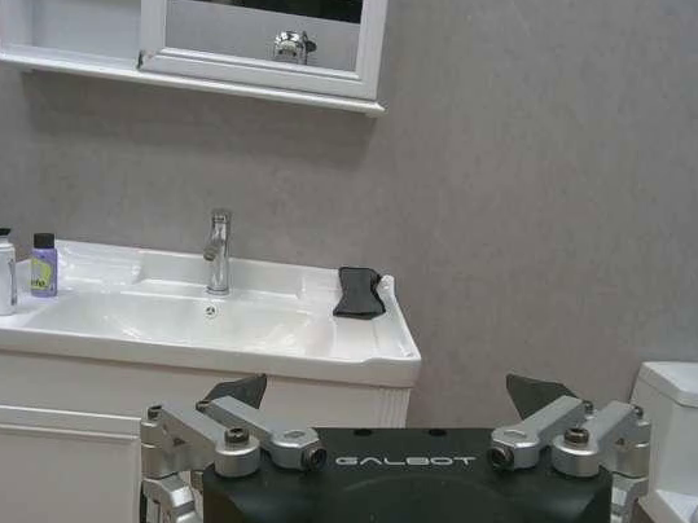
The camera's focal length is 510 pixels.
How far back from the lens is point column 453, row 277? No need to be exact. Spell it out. One hundred twenty centimetres.
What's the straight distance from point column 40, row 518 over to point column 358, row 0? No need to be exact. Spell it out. One hundred nine centimetres.
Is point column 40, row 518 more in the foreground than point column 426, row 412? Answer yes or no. Yes.
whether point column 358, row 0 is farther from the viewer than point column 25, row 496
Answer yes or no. Yes.
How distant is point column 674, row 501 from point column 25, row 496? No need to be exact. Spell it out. One hundred thirty centimetres.
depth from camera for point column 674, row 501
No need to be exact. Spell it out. One hundred eleven centimetres.
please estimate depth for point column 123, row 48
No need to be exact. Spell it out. One hundred nine centimetres.
